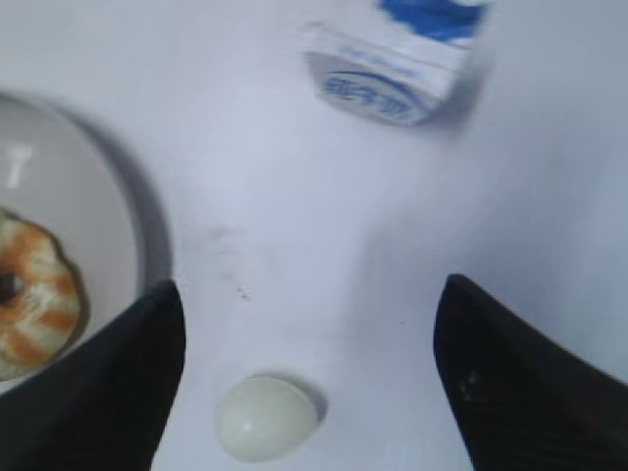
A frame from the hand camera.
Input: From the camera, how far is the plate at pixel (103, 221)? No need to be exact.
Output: 312 mm.
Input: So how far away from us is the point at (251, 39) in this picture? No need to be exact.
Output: 299 mm.
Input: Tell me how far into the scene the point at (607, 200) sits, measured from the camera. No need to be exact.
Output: 281 mm.
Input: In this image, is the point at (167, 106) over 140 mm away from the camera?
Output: Yes.
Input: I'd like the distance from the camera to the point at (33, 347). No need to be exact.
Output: 306 mm.
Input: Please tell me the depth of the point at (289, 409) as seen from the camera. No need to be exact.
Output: 304 mm.
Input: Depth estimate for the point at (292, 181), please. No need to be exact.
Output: 305 mm.
